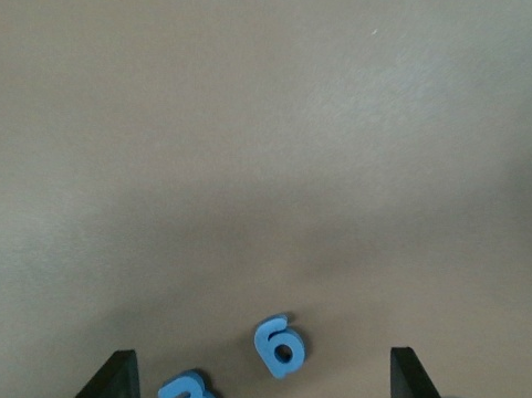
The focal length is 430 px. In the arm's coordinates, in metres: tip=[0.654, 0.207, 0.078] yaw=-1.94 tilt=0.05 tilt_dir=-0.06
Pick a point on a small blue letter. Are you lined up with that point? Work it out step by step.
Small blue letter: at (188, 384)
Where the gripper would land: (275, 293)
Offset right in the picture ≈ -0.050 m
Offset up in the picture ≈ -0.049 m
Picture right, in the arm's axes = (cos(yaw), sin(yaw)) = (cos(-1.94), sin(-1.94)) = (-0.361, -0.933)
Picture up, in the arm's axes = (-sin(yaw), cos(yaw)) = (0.933, -0.361)
Move = offset right · picture right + offset up · picture up = -0.050 · (-0.361, -0.933) + (-0.049) · (0.933, -0.361) = (-0.028, 0.064) m
New position = tip + move = (0.654, 0.207) + (-0.028, 0.064) = (0.626, 0.271) m
Distance to move = √((-0.028)² + 0.064²) = 0.070 m
Lined up (within 0.02 m)? 0.070 ≥ 0.02, so no
